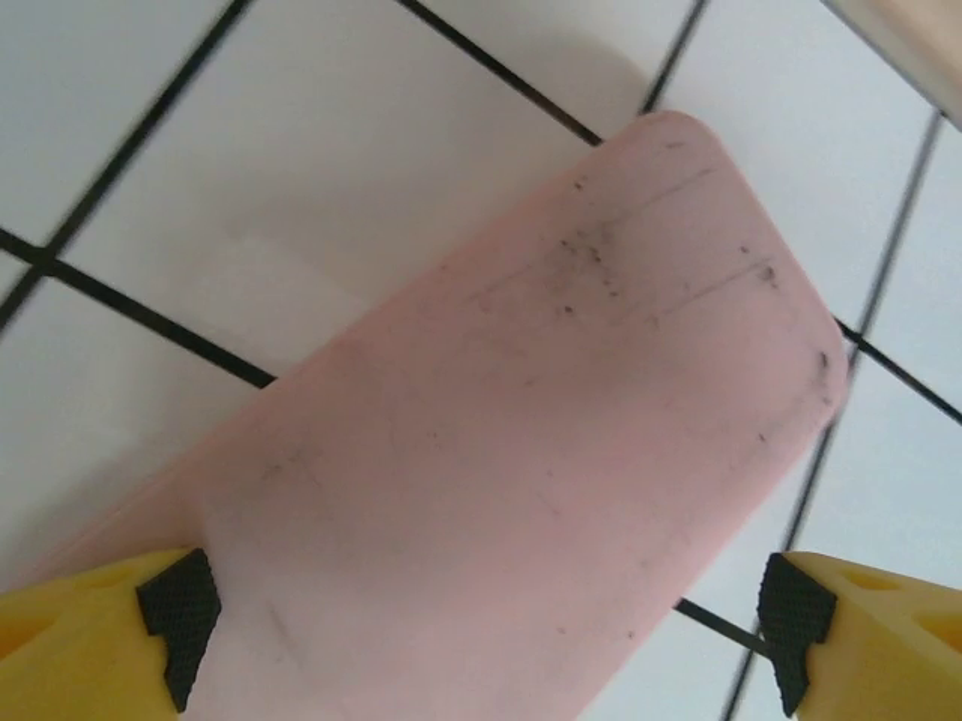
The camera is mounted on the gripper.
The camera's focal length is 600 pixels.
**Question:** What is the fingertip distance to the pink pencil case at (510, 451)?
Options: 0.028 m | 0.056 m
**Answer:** 0.028 m

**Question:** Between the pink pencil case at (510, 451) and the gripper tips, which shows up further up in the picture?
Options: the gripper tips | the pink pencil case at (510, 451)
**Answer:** the pink pencil case at (510, 451)

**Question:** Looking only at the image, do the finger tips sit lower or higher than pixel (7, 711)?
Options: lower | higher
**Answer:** higher

